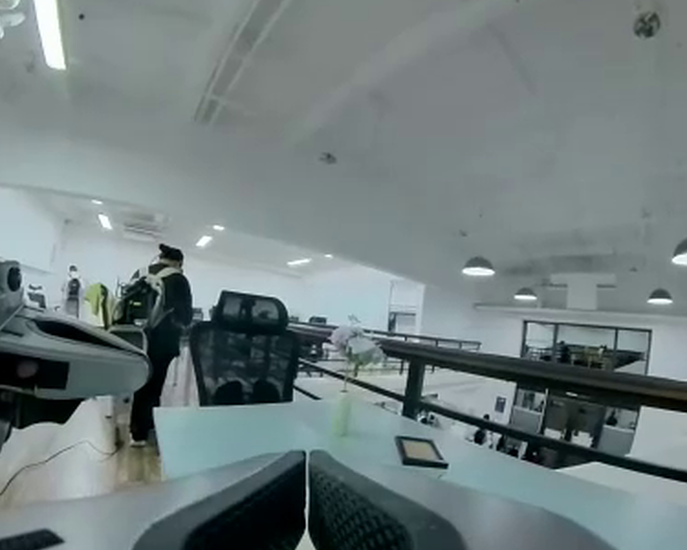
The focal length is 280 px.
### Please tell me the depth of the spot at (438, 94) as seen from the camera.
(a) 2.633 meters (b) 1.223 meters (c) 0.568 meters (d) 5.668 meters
(a) 2.633 meters

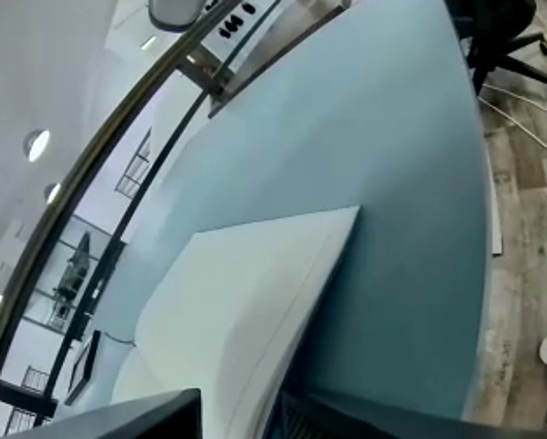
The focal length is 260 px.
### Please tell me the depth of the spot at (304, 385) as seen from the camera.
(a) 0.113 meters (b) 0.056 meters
(a) 0.113 meters

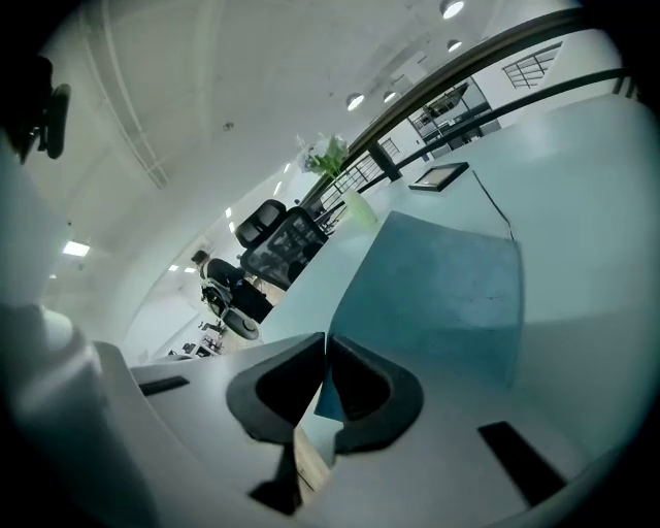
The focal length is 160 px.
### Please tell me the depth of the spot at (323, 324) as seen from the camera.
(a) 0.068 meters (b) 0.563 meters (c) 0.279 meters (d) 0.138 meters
(c) 0.279 meters

